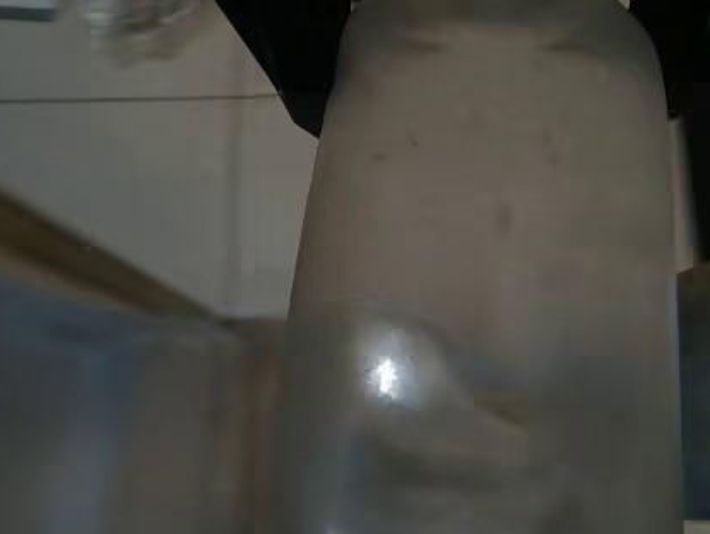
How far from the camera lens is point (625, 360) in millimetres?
64

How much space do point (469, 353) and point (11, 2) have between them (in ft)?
3.319

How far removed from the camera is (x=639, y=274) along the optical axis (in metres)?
0.066

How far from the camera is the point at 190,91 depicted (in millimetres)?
869

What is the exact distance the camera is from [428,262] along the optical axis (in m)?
0.064

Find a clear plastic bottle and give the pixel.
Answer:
(488,254)

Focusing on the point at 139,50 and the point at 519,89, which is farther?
the point at 139,50

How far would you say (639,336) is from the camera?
0.065 m

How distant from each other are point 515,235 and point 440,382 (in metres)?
0.015

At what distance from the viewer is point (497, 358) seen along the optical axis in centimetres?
6.2

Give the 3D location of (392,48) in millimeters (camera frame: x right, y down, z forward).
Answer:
(4, -24, 73)

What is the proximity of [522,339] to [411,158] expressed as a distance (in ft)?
0.068

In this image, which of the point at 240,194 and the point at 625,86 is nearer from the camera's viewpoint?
the point at 625,86

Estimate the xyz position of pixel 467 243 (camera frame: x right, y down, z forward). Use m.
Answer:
(0.011, -0.002, 0.063)

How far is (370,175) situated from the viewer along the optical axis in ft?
0.224

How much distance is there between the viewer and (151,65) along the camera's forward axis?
34.58 inches

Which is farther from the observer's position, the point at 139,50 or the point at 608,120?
the point at 139,50

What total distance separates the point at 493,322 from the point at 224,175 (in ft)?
2.671
